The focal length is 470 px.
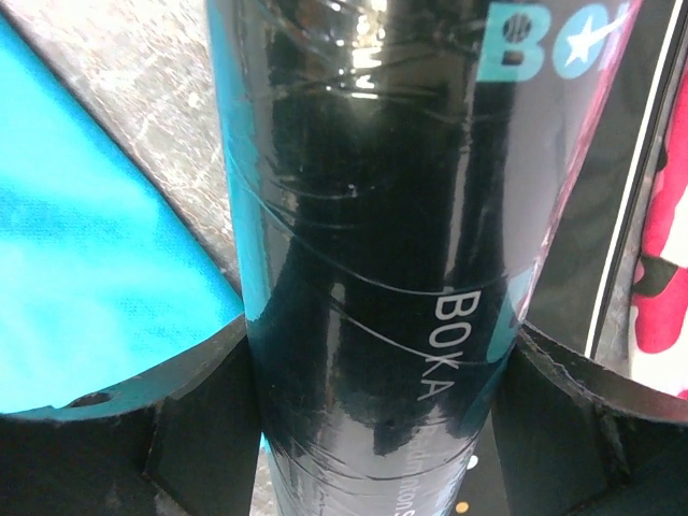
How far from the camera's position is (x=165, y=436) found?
0.237 feet

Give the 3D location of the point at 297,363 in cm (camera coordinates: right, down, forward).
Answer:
(-0.9, 2.0, 9.1)

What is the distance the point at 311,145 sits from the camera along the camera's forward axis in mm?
64

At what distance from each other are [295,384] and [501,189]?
0.056 meters

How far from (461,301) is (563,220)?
0.207 metres

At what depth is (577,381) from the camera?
8.0cm

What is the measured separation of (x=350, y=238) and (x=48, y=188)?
0.177m

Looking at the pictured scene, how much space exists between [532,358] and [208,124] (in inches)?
6.79

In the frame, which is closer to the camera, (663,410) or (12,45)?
(663,410)

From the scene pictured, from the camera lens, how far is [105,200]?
20.3 centimetres

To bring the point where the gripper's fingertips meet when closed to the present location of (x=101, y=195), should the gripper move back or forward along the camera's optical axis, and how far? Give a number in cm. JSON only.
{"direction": "forward", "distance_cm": 5.4}

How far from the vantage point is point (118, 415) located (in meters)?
0.063

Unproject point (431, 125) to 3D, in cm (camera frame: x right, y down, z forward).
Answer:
(1.1, -1.7, 5.8)

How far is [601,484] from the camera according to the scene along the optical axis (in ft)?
0.208

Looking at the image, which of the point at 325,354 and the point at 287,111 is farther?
the point at 325,354

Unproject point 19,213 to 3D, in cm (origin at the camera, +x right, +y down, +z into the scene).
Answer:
(-12.8, -1.8, 19.5)

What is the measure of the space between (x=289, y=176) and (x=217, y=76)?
21 millimetres

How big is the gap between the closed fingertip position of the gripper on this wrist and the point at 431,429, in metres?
0.057

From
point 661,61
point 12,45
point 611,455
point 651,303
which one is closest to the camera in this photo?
point 611,455

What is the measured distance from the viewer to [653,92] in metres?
0.236

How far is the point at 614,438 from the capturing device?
2.34 inches

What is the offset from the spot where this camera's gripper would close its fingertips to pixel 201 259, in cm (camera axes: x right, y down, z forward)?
(-7.7, -1.7, 7.2)

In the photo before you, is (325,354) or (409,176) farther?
(325,354)

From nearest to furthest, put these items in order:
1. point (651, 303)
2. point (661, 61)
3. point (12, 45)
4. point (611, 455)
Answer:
point (611, 455) < point (12, 45) < point (661, 61) < point (651, 303)

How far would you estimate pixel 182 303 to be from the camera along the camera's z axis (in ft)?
0.714

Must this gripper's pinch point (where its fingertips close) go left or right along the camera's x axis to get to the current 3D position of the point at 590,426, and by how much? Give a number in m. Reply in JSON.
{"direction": "right", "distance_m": 0.025}

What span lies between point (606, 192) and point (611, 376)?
204mm
